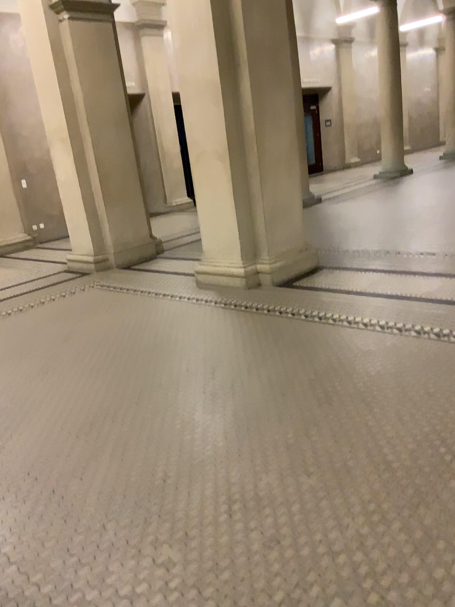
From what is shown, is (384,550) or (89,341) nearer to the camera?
(384,550)

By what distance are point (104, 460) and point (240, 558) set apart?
0.94 m

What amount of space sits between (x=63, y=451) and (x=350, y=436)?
1415mm

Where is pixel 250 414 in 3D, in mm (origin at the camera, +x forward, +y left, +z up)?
(2701, -120, -579)

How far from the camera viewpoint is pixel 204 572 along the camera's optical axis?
1.74 m

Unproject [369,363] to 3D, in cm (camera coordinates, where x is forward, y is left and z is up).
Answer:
(309, -85, -36)

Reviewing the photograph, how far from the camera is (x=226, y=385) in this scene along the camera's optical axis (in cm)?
307

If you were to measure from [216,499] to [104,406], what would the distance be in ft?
3.78

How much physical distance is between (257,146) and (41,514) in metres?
3.74

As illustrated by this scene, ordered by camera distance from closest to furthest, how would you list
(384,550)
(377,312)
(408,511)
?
(384,550) → (408,511) → (377,312)

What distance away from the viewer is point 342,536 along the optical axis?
1.82 meters

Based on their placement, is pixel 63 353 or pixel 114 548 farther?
pixel 63 353

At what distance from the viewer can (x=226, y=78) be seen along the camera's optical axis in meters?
4.70

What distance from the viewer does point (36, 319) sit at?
4.89 meters

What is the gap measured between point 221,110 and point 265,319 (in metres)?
2.03

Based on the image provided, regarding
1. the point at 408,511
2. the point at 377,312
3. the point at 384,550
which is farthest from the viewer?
the point at 377,312

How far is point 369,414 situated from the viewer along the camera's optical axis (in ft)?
8.35

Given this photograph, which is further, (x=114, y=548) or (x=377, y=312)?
(x=377, y=312)

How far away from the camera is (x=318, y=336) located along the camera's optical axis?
143 inches

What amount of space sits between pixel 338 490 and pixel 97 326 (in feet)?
9.54

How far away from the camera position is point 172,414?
111 inches

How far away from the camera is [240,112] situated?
4.76 m

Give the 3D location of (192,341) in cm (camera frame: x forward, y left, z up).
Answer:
(384, 26, -28)
